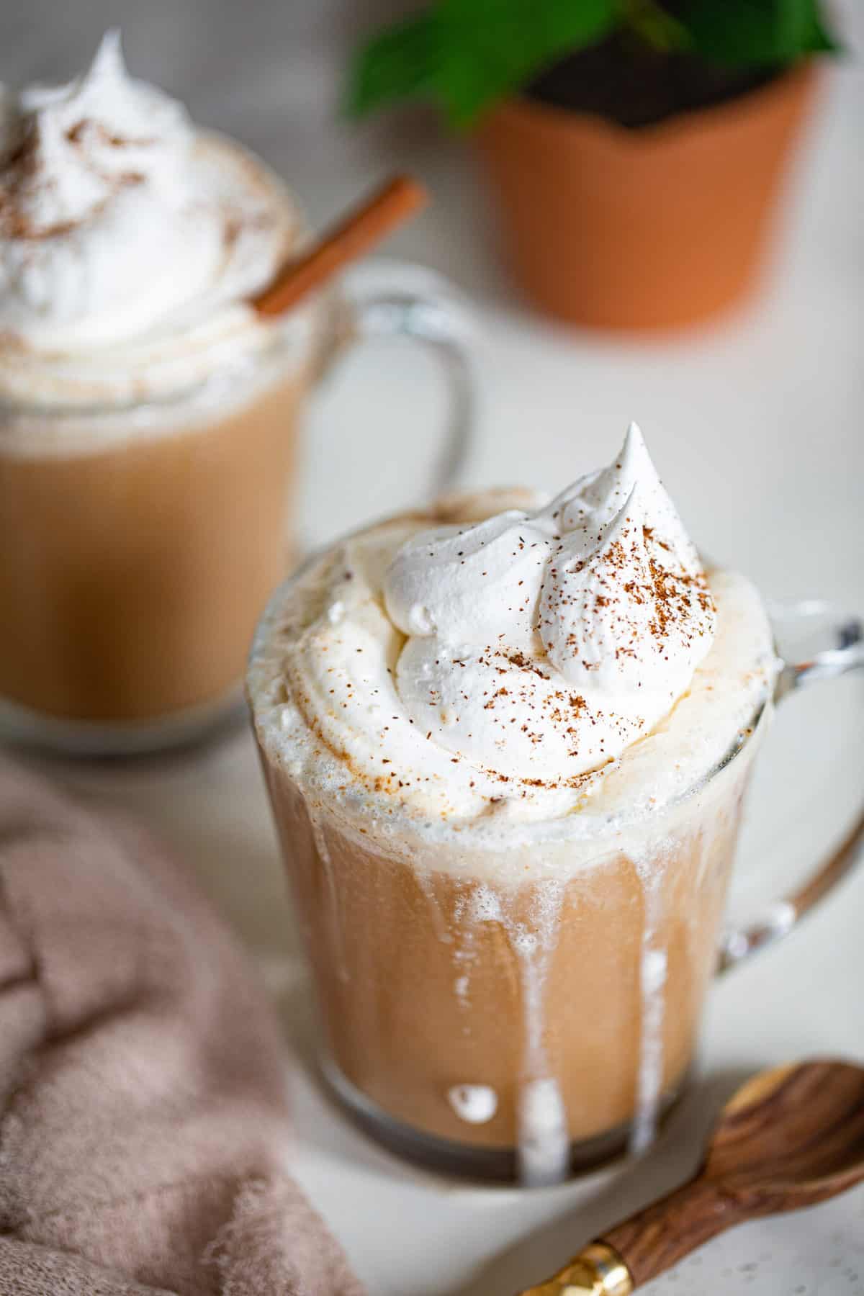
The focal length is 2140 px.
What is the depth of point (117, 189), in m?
0.423
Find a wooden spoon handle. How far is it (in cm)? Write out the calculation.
Pixel: (672, 1229)
Edge pixels: (621, 1257), (729, 1197)
Size in the image = sqrt((729 - 621)^2 + (1257 - 1197)^2) = 124 px
True size: about 2.1 cm
Distance = focal length * true size / size in the image = 2140 * 2.1 / 124 = 36.2 cm
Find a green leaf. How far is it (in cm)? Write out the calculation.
Pixel: (394, 65)
Edge pixels: (346, 110), (437, 24)
Size in the image = sqrt((437 - 346)^2 + (110 - 24)^2) = 125 px
True size: about 3.2 cm
Distance = focal length * true size / size in the image = 2140 * 3.2 / 125 = 54.8 cm
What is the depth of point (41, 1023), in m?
0.379
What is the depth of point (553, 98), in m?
0.535
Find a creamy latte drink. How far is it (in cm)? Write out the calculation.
Pixel: (512, 810)
Edge pixels: (496, 1173), (528, 494)
Size in the image = sqrt((528 - 496)^2 + (1173 - 494)^2) = 680 px
True size: about 10.9 cm
Distance = focal length * true size / size in the image = 2140 * 10.9 / 680 = 34.3 cm
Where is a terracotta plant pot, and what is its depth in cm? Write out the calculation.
Pixel: (643, 202)
Edge pixels: (505, 233), (783, 174)
Size in the image = sqrt((783 - 505)^2 + (233 - 174)^2) = 284 px
True size: about 7.0 cm
Distance = focal length * true size / size in the image = 2140 * 7.0 / 284 = 52.7 cm
